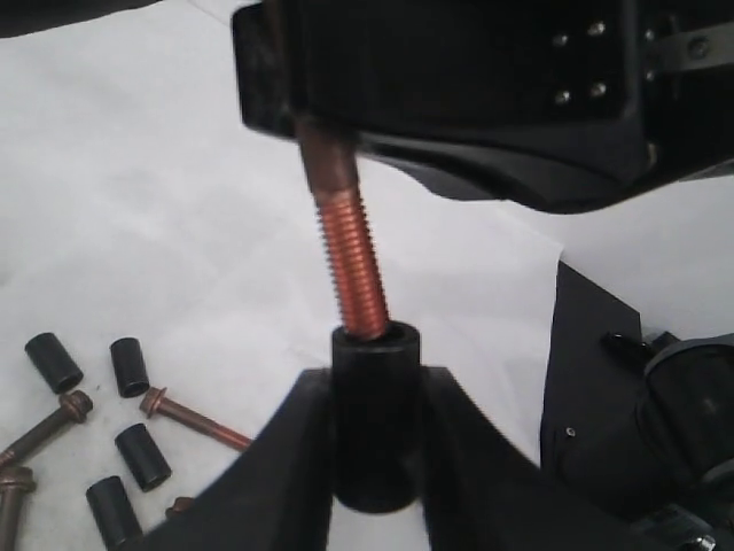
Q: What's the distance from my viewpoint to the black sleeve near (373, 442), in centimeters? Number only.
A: 10.3
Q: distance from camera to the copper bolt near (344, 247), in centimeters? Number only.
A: 10.6
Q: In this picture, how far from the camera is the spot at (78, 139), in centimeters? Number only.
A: 46.2
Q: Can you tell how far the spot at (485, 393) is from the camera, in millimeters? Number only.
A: 473
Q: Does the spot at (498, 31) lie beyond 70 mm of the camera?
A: Yes
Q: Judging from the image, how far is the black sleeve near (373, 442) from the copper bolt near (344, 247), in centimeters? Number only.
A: 3.6
